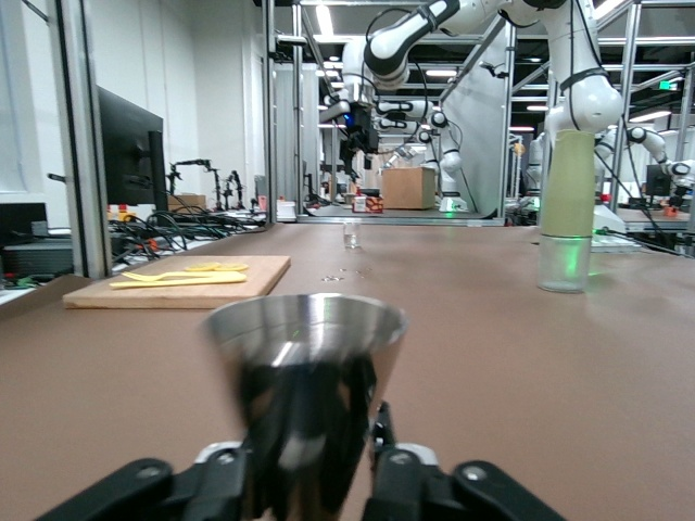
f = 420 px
As the camera sees it, on which side, left or right, is the tall green-sleeved bottle near (x=568, y=201) free to be touched without a sideways swipe also catching the metal jigger? Format: JSON
=> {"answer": "right"}
If this photo were rotated a quarter turn anticlockwise, which part would the tall green-sleeved bottle near (x=568, y=201) end up in, bottom or top? Format: JSON
=> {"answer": "top"}
If a sonar at the camera pinged, whose echo would come back last, the tall green-sleeved bottle near (x=568, y=201) or the metal jigger? Format: JSON
=> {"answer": "the tall green-sleeved bottle"}
Comparing closeness to the camera, which of these claims is a mistake: the metal jigger is nearer or the tall green-sleeved bottle near (x=568, y=201) is nearer? Format: JSON
=> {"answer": "the tall green-sleeved bottle is nearer"}
